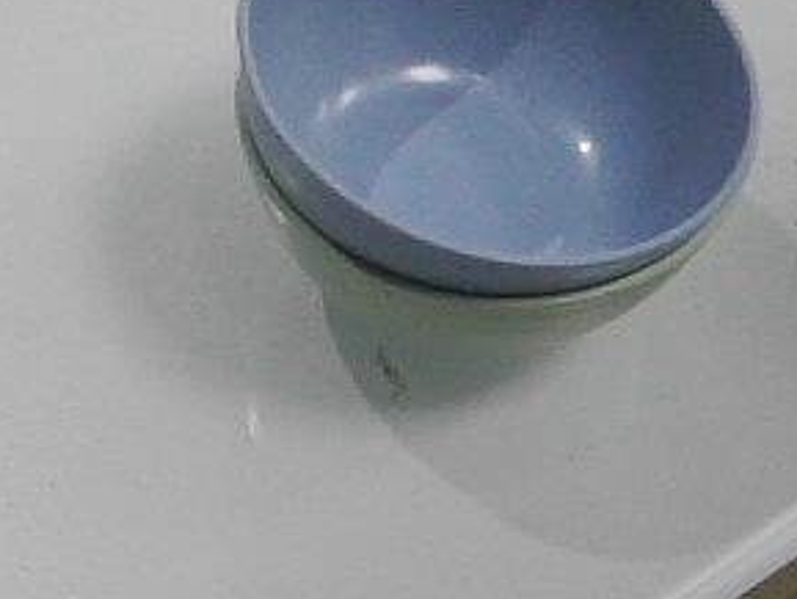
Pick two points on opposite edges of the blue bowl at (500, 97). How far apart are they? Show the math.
Real size ≈ 13.1 cm
Edge pixels: (241, 82), (751, 82)
Size in the image = 751 - 241 = 510 px
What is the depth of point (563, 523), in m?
0.354
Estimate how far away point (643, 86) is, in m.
0.379
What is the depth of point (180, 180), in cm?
41.3
